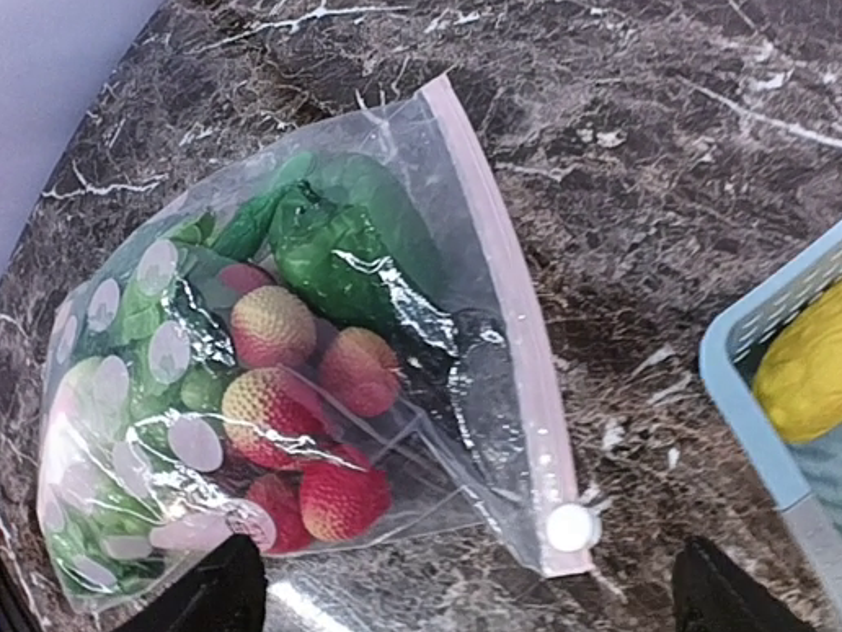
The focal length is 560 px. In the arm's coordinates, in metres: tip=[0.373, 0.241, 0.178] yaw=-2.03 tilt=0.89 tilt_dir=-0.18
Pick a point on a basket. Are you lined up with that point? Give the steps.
Basket: at (821, 547)
Spot straight below the gripper: (554, 544)
Error right in the image ≈ 0.086 m
Error up in the image ≈ -0.009 m
Image right, in the arm's axes = (cos(yaw), sin(yaw)) = (cos(-2.03), sin(-2.03)) = (-0.443, -0.896)
Image up, in the arm's axes = (-sin(yaw), cos(yaw)) = (0.896, -0.443)
Move = error right · image right + error up · image up = 0.086 · (-0.443, -0.896) + (-0.009) · (0.896, -0.443) = (-0.046, -0.073) m
New position = tip + move = (0.373, 0.241) + (-0.046, -0.073) = (0.327, 0.168) m
Distance to move = √((-0.046)² + (-0.073)²) = 0.086 m
Lined up (within 0.02 m)? 0.086 ≥ 0.02, so no
